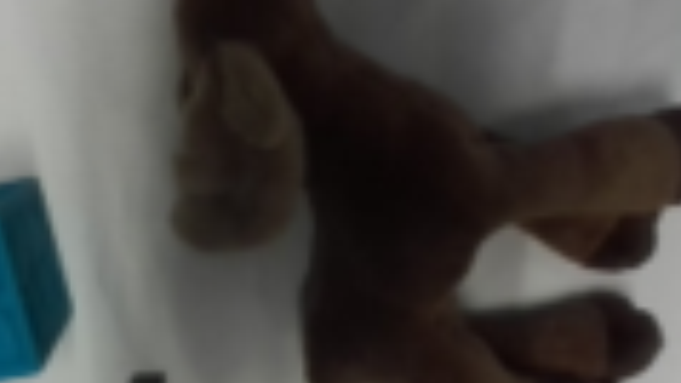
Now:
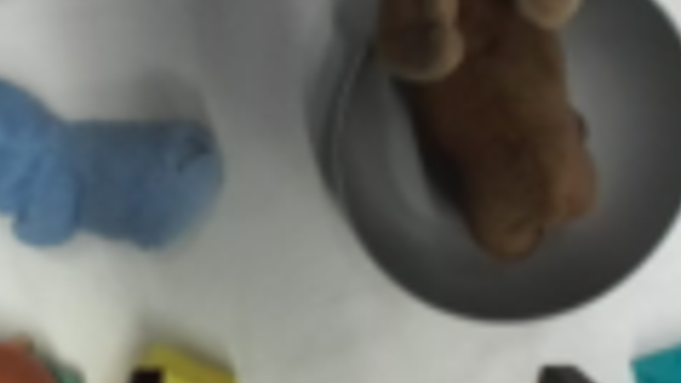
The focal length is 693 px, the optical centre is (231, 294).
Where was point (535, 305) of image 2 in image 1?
out of view
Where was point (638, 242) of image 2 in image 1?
out of view
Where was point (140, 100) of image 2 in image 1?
out of view
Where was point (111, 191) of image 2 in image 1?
out of view
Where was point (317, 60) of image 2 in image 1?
out of view
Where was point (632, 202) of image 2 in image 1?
out of view
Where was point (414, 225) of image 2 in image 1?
out of view
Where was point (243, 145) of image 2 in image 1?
out of view
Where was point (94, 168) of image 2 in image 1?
out of view
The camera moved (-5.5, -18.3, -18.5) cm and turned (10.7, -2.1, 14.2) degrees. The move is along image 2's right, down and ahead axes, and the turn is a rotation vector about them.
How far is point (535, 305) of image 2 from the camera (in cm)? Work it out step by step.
Match in image 1: out of view, so can't triangulate
Estimated depth ≈ 33.5 cm
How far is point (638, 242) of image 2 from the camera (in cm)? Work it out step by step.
Match in image 1: out of view, so can't triangulate
Estimated depth ≈ 34.1 cm
